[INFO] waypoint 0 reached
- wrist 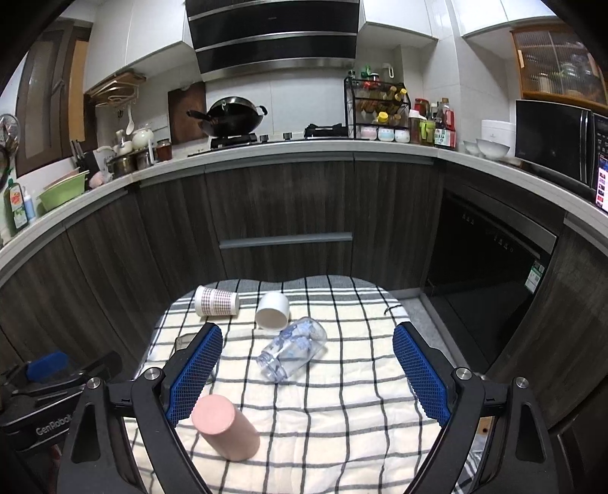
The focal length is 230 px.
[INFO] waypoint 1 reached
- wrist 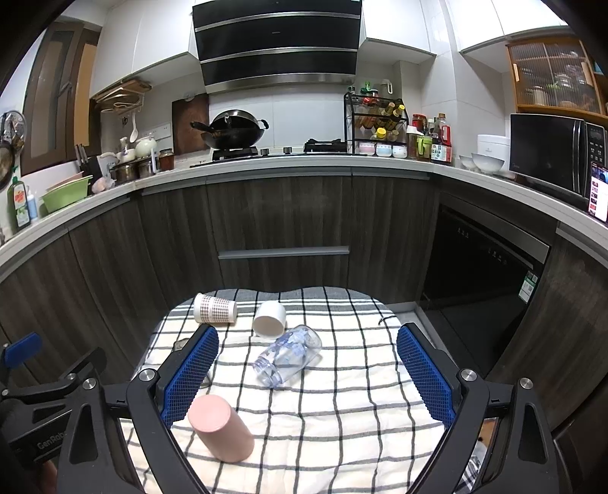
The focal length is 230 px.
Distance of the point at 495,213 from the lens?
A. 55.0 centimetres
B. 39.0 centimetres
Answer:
A.
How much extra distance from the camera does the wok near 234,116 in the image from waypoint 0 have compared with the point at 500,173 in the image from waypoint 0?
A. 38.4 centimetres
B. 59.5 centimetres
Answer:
A.
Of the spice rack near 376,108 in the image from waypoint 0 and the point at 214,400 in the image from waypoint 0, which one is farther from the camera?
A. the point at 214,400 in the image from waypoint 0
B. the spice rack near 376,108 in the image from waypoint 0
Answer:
B.
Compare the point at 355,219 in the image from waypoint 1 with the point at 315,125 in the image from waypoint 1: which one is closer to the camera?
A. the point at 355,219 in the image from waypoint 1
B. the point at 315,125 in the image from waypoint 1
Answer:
A.
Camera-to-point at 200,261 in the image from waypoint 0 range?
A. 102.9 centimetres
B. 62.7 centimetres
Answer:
A.
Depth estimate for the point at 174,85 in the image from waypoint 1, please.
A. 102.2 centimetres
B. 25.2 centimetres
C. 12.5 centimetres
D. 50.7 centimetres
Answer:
A.
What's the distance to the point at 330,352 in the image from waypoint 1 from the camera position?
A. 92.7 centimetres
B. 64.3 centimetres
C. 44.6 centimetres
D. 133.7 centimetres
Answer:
C.
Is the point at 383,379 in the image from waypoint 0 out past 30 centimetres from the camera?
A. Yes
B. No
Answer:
A.
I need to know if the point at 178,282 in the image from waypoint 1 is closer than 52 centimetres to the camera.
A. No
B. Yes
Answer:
A.
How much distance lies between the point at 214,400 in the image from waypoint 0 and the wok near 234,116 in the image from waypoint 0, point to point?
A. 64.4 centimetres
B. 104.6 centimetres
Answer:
B.
